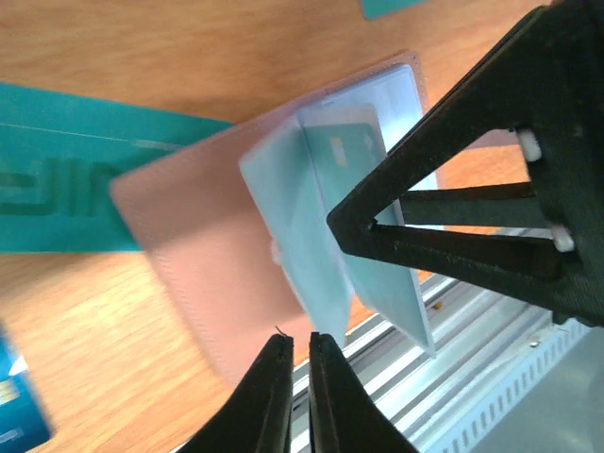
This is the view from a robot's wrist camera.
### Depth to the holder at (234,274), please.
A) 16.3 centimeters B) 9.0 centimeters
A

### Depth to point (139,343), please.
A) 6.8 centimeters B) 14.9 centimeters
B

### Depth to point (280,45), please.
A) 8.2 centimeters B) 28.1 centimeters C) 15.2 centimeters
C

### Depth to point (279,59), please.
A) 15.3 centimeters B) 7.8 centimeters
A

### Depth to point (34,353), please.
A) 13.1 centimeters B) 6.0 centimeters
A

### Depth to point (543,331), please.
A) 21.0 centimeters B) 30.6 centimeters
B

